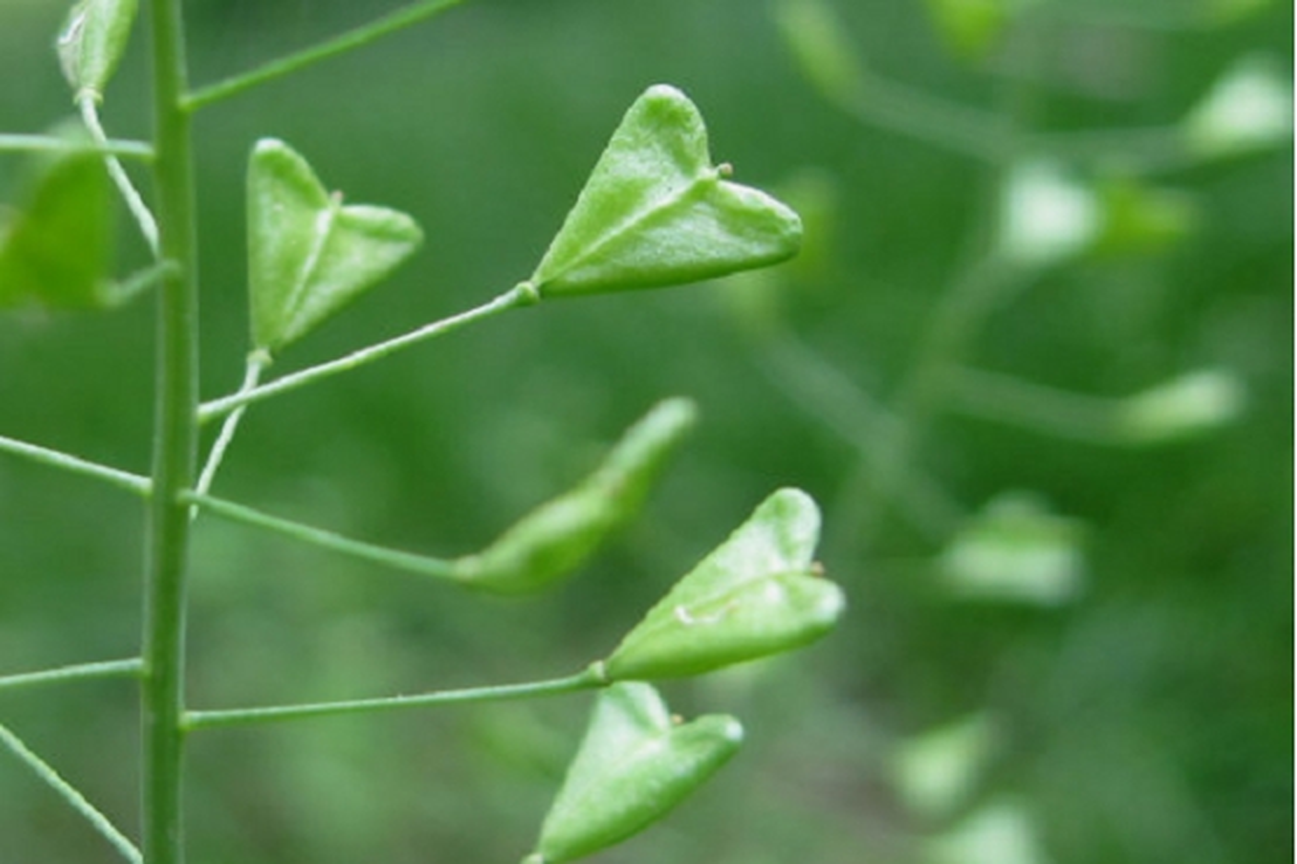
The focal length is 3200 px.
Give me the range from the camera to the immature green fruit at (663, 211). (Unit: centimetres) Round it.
9 cm
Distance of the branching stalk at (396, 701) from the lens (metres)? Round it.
0.08 m
